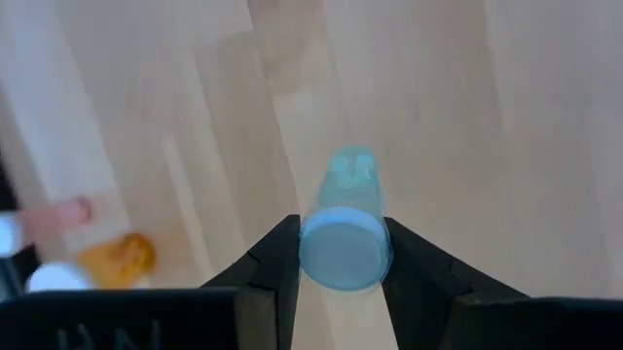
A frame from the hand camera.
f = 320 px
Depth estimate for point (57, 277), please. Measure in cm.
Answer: Close to 19.1 centimetres.
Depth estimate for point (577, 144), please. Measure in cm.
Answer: Close to 19.1 centimetres.
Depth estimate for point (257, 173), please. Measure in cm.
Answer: Close to 22.8 centimetres.
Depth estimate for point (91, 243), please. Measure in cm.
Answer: Close to 26.2 centimetres.
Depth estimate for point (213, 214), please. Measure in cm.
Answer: Close to 24.0 centimetres.
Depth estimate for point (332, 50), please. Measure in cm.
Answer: Close to 20.5 centimetres.
